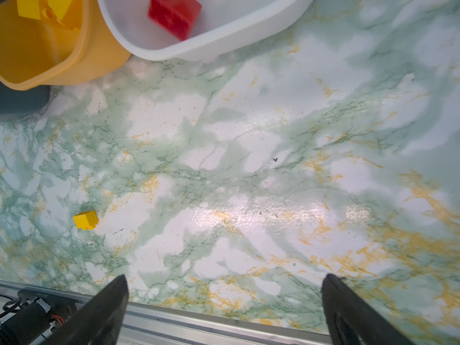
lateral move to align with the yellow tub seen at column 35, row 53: 0.221 meters to the left
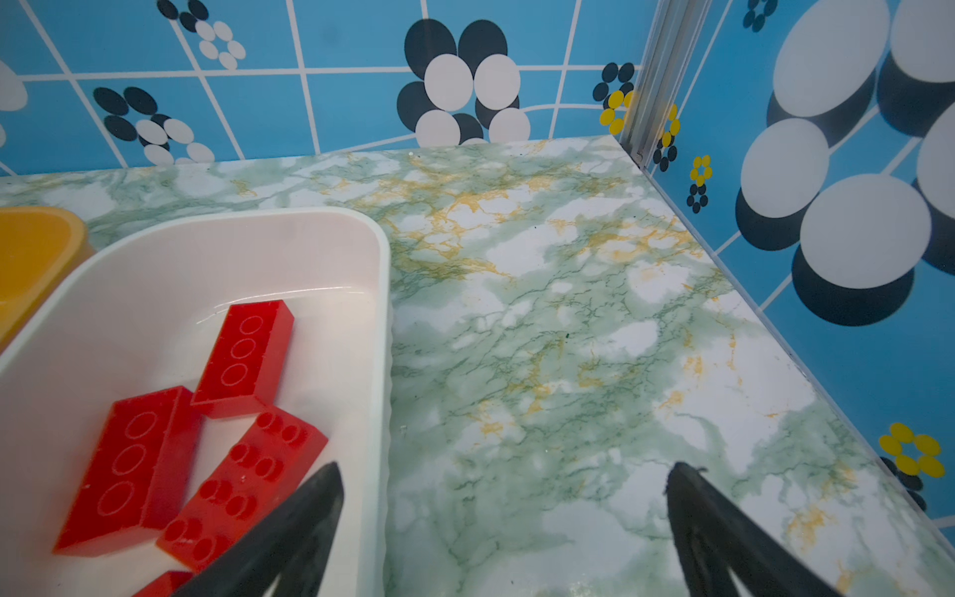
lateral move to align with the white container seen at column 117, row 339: 0.217 meters to the left
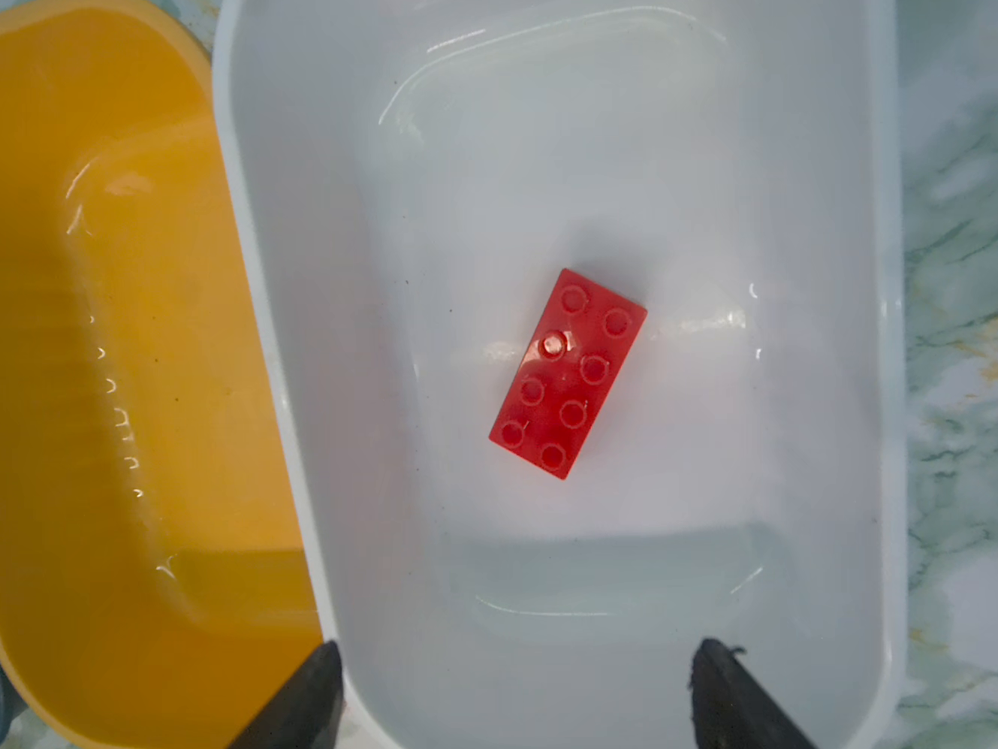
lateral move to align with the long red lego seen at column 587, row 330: 0.027 meters to the right
